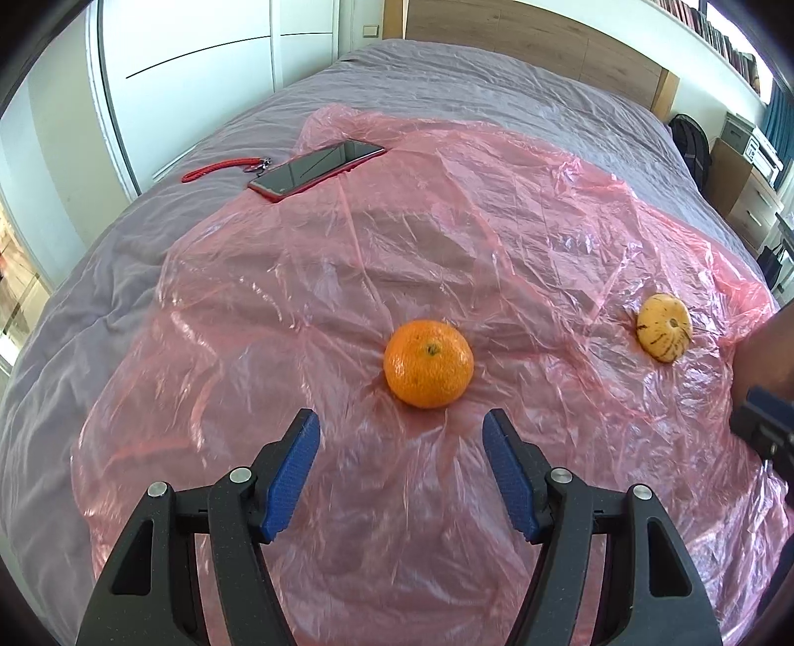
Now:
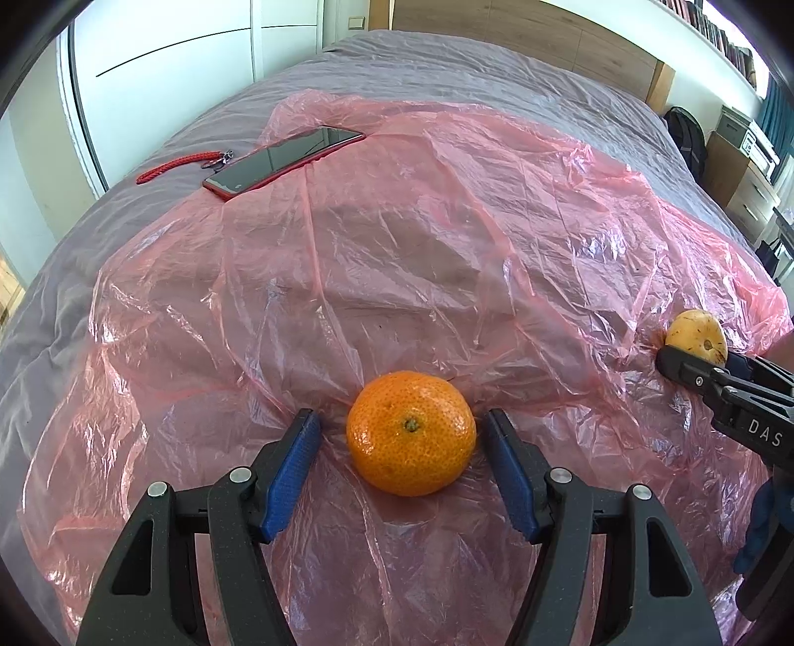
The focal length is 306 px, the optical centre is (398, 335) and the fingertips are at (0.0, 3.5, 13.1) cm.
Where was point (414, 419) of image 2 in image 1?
[434, 346]
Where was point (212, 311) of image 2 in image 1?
[277, 278]
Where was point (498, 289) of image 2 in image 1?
[488, 271]
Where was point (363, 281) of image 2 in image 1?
[391, 263]
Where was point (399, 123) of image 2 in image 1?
[415, 140]
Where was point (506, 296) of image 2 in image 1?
[494, 276]
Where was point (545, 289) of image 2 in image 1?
[524, 272]
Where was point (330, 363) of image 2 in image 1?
[370, 315]
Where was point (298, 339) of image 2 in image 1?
[345, 299]
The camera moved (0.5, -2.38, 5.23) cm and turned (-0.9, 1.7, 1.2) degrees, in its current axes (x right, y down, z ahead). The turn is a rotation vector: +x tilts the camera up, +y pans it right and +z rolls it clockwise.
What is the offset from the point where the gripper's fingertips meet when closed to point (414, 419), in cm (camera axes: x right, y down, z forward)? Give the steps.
In image 1: (434, 346)
Lens distortion: small
Corrected for the turn = (434, 346) rotated by (0.9, -1.7, -1.2) degrees = (425, 341)
Parallax in y = 341 − 419 = -78 px
Pixels from centre = 341 − 335 = 6 px
Depth = (focal length × move down − pixels from centre × move ahead) / parallax = (306 × (-2.38) − 6 × 5.23) / (-78) = (-728.28 − 31.38) / (-78) = -759.66 / (-78) = 9.7 cm
Right of the camera = (x − centre x) × depth / focal length = (414 − 398) × 9.7 / 306 = 0.5 cm
Down from the camera = (y − centre y) × depth / focal length = (419 − 335) × 9.7 / 306 = 2.7 cm
From the fingertips = (right, down, depth) − fingertips = (0.5, 2.7, 9.7) − (0.0, 3.5, 13.1) = (0.5, -0.8, -3.4) cm
Between the fingers? maybe
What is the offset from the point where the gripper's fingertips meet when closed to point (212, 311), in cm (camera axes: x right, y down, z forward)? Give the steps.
In image 1: (277, 278)
Lens distortion: too large to triangulate
Depth ≈ 12.0 cm
Right of the camera ≈ -8.5 cm
Down from the camera ≈ -1.1 cm
From the fingertips = (right, down, depth) − fingertips = (-8.5, -1.1, 12.0) − (0.0, 3.5, 13.1) = (-8.5, -4.6, -1.1) cm
Between the fingers? no
